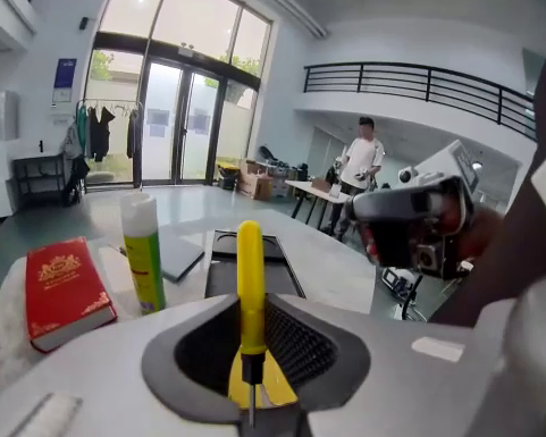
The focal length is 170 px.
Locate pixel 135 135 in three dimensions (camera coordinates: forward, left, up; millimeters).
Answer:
(1966, 2109, 1292)

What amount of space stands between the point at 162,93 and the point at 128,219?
136.73 inches

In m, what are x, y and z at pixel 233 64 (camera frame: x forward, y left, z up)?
(2.777, 0.754, 3.312)

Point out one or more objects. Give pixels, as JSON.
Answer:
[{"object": "person", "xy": [360, 165]}, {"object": "yellow-handled screwdriver", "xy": [250, 284]}]

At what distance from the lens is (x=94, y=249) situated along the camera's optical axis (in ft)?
1.08

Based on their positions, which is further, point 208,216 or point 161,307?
point 208,216

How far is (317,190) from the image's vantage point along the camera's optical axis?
1.93 metres

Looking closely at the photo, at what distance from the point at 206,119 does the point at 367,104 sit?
3381 mm

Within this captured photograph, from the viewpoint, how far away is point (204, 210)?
8.238 ft

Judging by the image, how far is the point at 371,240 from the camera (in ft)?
0.59

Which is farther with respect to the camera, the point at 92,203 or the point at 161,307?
the point at 92,203

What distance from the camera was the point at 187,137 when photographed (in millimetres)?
2937

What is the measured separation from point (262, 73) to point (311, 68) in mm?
1410

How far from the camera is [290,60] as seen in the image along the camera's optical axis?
3300mm

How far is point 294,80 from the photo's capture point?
3.67 m

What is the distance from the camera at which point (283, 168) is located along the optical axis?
4011 millimetres

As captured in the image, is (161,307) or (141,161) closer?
(161,307)

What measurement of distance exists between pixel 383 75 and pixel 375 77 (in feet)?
0.65
